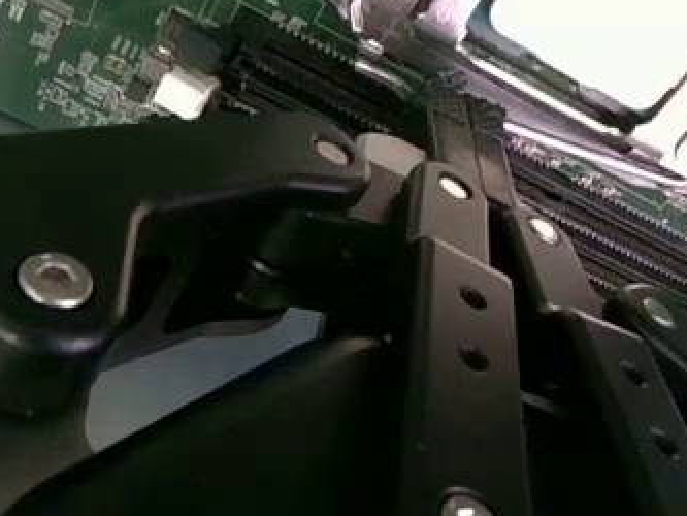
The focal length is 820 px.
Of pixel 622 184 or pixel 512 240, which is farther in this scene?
pixel 622 184

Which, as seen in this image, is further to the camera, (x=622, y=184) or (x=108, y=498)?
(x=622, y=184)

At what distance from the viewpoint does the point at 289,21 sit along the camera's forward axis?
0.500 ft

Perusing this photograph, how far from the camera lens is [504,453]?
0.07 metres

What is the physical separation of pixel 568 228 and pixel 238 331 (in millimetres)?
92

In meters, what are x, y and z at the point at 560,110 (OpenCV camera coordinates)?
(0.042, -0.028, 0.154)

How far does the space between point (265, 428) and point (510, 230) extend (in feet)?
0.19

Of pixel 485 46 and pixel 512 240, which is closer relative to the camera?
pixel 512 240

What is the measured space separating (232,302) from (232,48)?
5.3 centimetres

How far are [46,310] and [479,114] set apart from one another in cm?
9.8

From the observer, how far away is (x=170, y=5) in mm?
152

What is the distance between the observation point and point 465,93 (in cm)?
15.5

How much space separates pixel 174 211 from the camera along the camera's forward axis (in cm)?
9.0

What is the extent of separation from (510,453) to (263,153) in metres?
0.05

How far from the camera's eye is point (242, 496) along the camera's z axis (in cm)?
6.8

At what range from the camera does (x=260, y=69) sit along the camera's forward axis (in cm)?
15.3

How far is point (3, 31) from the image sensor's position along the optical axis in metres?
0.16

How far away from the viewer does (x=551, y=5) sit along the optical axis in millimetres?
139

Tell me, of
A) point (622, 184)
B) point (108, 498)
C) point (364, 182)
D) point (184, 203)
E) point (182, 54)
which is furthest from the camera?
point (622, 184)

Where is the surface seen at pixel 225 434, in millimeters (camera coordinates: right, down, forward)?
(-10, 15, 72)

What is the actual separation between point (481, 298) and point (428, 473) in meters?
0.03

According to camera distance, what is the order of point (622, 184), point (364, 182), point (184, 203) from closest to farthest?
point (184, 203), point (364, 182), point (622, 184)

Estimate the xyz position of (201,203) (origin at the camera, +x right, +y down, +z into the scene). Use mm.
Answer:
(-16, -6, 93)
